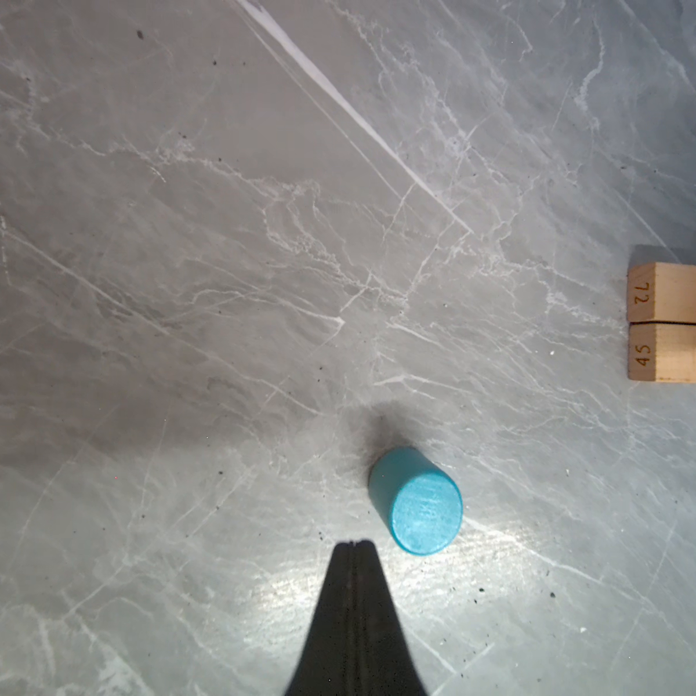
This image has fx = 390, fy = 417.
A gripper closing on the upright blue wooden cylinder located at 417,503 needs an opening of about 3 centimetres.
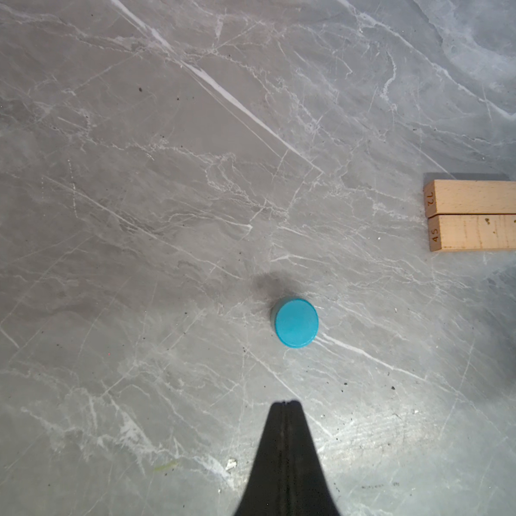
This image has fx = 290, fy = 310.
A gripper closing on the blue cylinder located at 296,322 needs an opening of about 3 centimetres.
